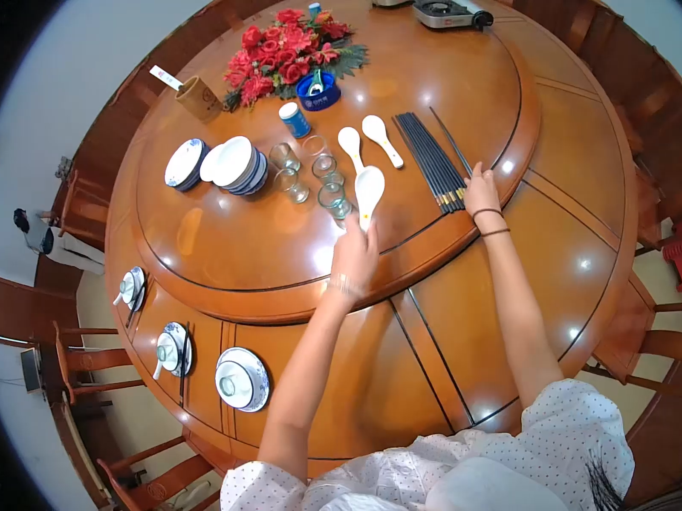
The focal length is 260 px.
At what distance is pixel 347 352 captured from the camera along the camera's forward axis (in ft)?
1.69

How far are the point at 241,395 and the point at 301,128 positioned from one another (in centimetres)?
63.8

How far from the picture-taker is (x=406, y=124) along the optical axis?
20.75 inches

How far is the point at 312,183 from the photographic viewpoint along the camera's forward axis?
1.803 ft

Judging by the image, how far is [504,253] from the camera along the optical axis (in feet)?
1.07

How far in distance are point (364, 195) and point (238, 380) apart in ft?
1.71

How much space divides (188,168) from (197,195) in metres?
0.10

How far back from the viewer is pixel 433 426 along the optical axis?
1.352 feet

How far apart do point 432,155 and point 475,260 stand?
0.23 m

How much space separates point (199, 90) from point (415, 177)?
729mm

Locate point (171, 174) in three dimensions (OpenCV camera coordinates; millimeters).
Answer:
(-530, -248, 654)

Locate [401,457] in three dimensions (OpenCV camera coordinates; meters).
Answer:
(0.063, 0.239, 0.234)

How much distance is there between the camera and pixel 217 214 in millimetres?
603

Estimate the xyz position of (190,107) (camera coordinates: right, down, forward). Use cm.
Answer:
(-52.1, -49.2, 66.7)

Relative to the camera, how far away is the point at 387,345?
49.5cm

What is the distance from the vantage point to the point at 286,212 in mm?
554

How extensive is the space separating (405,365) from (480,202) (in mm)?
336

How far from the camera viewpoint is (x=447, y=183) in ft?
1.53
